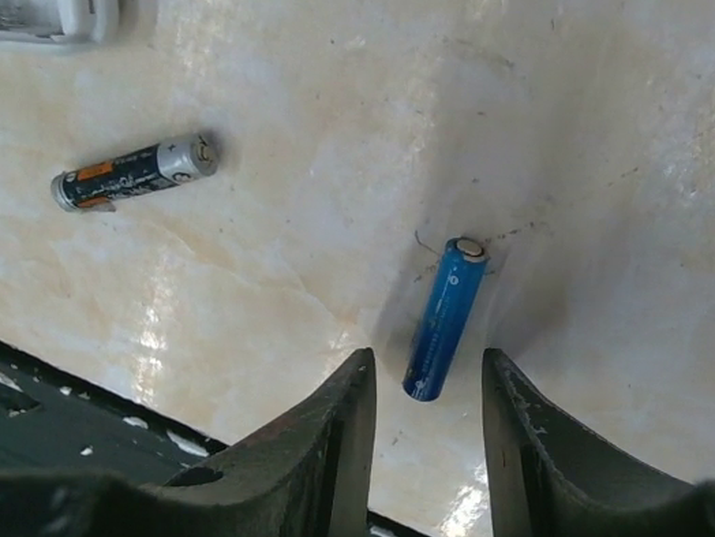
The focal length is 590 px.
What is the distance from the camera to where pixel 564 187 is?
12.3 cm

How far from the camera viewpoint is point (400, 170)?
0.13 meters

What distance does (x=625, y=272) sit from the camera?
0.13 metres

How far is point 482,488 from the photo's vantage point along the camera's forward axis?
167 millimetres

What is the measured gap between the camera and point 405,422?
16.5cm

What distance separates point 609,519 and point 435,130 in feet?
0.32

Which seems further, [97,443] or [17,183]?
[97,443]

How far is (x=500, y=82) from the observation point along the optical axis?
0.12m

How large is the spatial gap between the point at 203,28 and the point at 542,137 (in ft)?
0.25

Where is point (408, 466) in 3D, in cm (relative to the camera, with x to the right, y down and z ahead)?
(1.5, 5.8, 17.2)

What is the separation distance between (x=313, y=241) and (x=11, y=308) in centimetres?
10.2

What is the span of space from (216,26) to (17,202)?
0.262ft

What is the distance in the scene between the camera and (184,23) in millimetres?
134

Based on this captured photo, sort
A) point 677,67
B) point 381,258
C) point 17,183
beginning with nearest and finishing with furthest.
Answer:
point 677,67, point 381,258, point 17,183

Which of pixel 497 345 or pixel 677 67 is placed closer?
pixel 677 67

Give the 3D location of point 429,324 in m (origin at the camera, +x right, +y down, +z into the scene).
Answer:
(0.017, 0.013, 0.139)

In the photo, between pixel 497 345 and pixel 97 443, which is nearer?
pixel 497 345

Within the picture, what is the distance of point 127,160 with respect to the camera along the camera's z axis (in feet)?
0.48

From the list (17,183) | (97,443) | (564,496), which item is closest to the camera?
(564,496)

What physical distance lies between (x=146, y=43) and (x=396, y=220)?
0.07 meters

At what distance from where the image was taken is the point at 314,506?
0.07 metres

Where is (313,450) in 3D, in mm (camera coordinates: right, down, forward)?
(-6, 26, 85)

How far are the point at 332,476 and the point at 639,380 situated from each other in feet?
0.30
